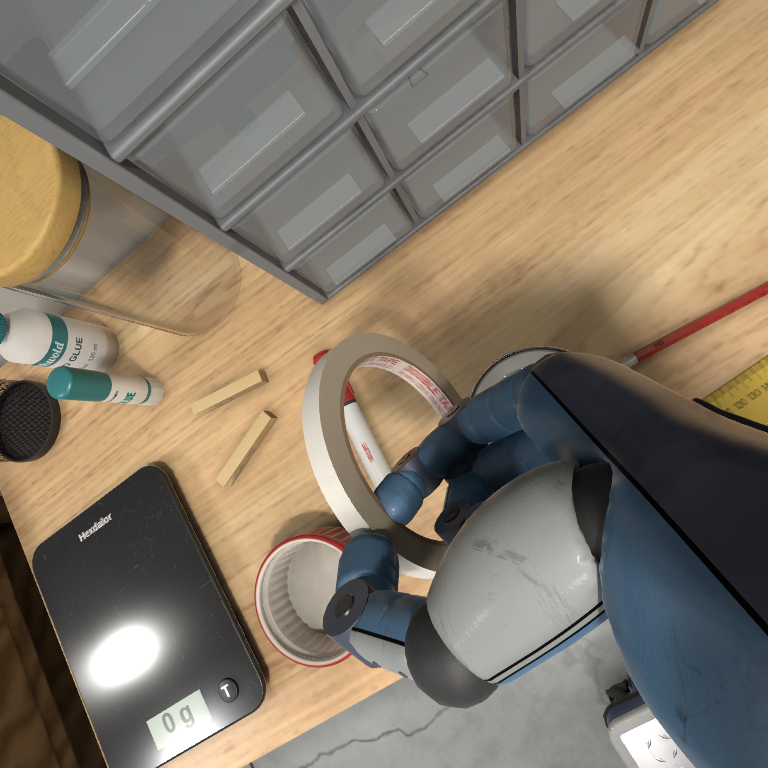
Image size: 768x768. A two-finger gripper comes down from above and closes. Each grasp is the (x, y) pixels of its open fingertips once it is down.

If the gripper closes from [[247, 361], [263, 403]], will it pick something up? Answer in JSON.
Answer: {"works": true}

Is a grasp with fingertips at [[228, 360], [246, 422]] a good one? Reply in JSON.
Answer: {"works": true}

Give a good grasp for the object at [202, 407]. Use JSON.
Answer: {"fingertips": [[226, 377], [238, 411]]}

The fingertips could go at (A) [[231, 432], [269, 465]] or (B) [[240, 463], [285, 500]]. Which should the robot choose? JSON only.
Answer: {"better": "A", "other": "finger_hits_object"}

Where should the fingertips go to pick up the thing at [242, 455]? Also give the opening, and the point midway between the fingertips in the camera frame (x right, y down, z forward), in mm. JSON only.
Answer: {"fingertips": [[236, 436], [263, 460]], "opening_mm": 34, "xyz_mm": [-114, 55, 417]}

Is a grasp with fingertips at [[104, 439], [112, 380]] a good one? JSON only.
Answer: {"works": false, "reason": "finger_hits_object"}

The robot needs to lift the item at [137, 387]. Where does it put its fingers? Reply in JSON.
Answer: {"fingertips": [[89, 415], [97, 357]]}

